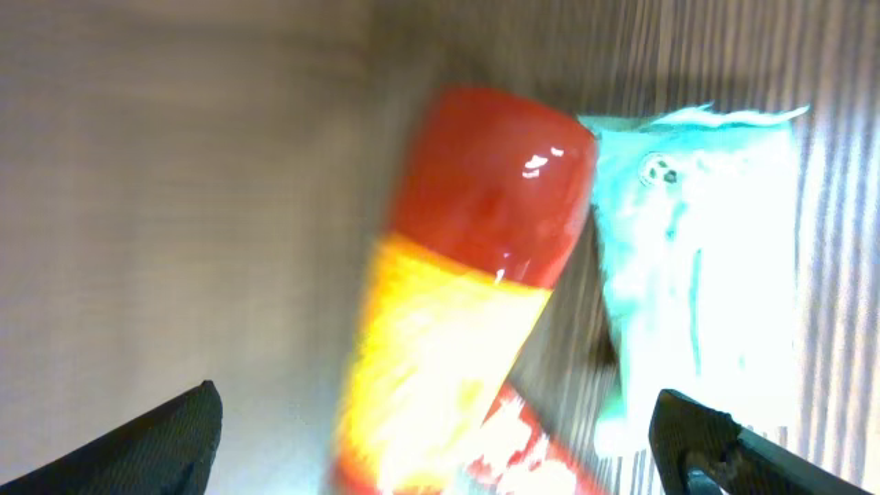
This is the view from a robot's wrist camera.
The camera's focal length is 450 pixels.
Along the line the hand is pointing, how far ahead of the fingertips does the pale teal packet at pixel (701, 235) lie? Answer: Roughly 7.1 centimeters
sideways + vertical offset from gripper axis to the pale teal packet at pixel (701, 235) Answer: 9.3 centimeters right / 1.0 centimeters up
